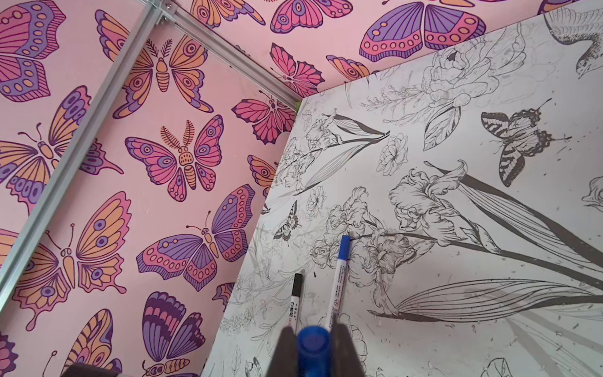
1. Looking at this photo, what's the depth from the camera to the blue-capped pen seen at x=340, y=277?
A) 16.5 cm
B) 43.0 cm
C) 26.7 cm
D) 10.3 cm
B
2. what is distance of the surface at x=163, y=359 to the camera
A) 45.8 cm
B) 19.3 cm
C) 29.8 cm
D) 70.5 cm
D
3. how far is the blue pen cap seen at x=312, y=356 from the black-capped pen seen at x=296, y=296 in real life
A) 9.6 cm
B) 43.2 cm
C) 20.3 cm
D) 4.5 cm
B
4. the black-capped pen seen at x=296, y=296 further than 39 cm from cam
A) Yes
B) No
A
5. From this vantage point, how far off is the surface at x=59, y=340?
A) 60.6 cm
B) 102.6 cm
A
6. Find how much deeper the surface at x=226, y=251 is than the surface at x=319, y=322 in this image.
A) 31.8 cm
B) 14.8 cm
A
